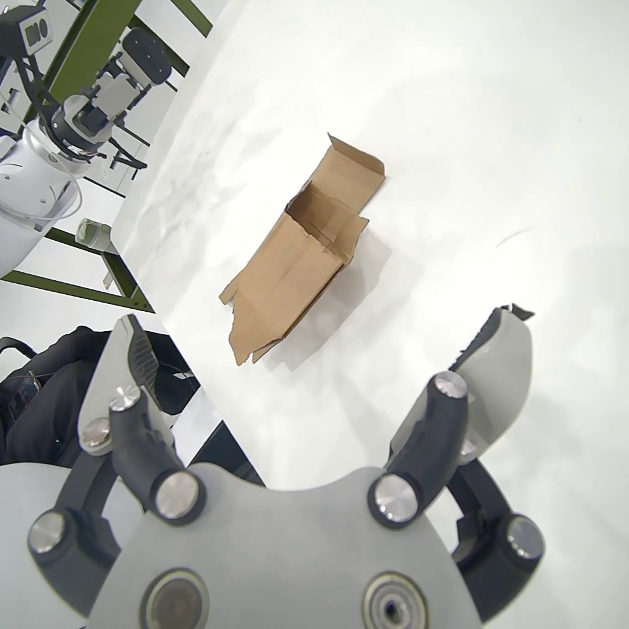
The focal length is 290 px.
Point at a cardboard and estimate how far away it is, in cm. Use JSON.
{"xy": [317, 258], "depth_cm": 23.6}
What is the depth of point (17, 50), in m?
0.260
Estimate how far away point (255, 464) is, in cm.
30.2
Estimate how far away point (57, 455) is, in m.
0.732
